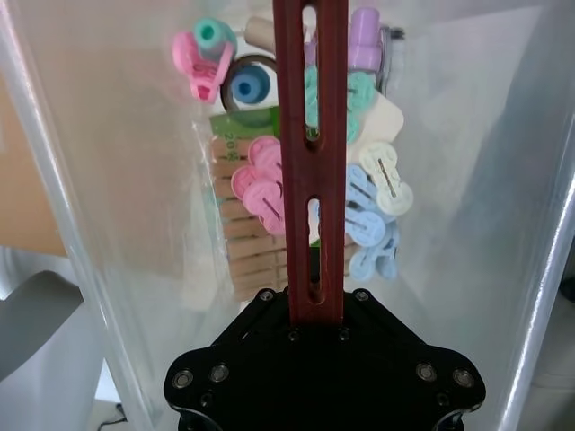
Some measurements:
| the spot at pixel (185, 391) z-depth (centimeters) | 10.4 |
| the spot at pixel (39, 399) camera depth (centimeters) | 45.4 |
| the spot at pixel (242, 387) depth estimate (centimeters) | 10.6 |
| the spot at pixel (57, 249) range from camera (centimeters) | 47.5 |
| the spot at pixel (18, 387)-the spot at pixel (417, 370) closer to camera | spot at pixel (417, 370) |
